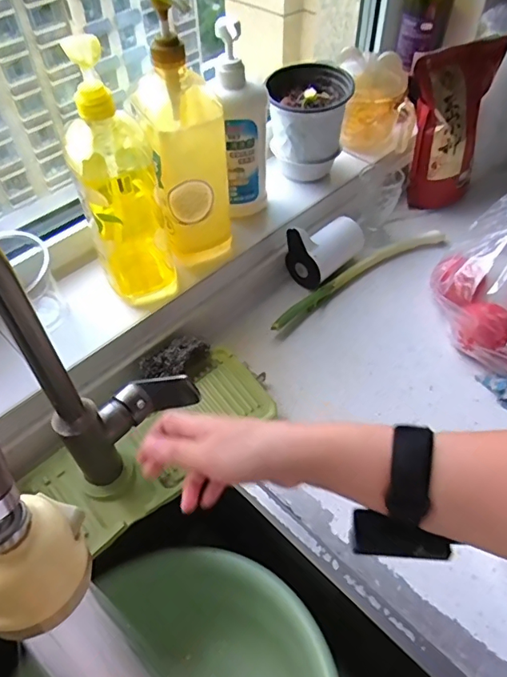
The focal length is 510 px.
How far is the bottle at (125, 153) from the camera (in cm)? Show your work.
Edges: (68, 36), (157, 300)
Physical size ≈ 31.2 cm
Size in pixels = √((157 − 68)² + (300 − 36)²) = 279 px
Depth = focal length × physical size / size in pixels = 510 × 31.2 / 279 = 57.0 cm
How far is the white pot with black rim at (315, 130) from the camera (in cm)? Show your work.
Edges: (310, 62), (310, 182)
Physical size ≈ 17.7 cm
Size in pixels = 182 − 62 = 120 px
Depth = focal length × physical size / size in pixels = 510 × 17.7 / 120 = 75.2 cm
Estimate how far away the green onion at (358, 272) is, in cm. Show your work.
Edges: (271, 325), (444, 234)
Physical size ≈ 29.4 cm
Size in pixels = √((444 − 271)² + (325 − 234)²) = 195 px
Depth = focal length × physical size / size in pixels = 510 × 29.4 / 195 = 76.9 cm
